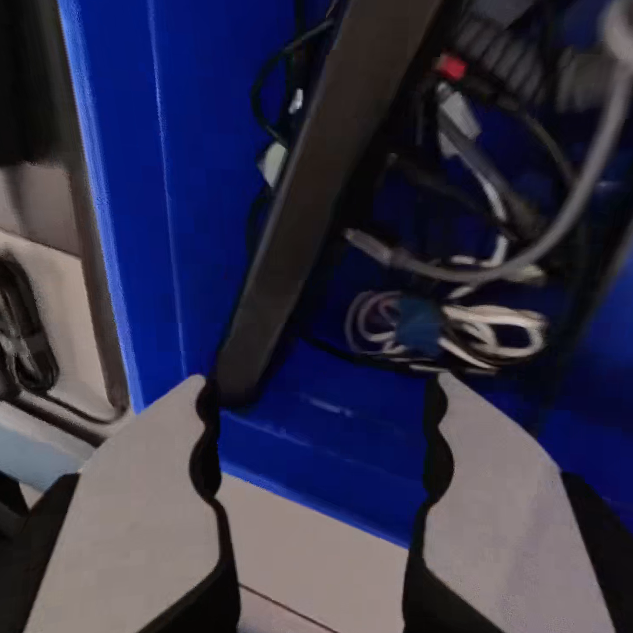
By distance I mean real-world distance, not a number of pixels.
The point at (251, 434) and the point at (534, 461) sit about 127 millimeters from each other.
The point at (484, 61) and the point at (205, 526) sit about 138 millimeters from each other.
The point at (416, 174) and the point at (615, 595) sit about 129 millimeters from each other.
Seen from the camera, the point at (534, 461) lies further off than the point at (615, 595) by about 28 millimeters.
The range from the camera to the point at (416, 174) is 158 millimeters.
